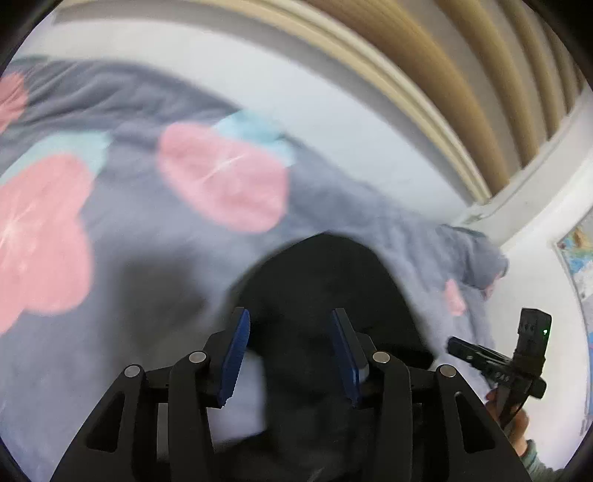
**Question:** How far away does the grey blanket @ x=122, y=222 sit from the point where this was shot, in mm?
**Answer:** 197

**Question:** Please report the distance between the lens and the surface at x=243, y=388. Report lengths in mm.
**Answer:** 187

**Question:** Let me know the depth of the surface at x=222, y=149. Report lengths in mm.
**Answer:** 317

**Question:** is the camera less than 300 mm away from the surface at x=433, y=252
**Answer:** No.

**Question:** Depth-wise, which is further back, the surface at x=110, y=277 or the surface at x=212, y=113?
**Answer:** surface at x=212, y=113

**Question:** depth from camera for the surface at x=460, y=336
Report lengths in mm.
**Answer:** 483

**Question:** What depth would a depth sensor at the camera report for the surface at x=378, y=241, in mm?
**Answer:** 456

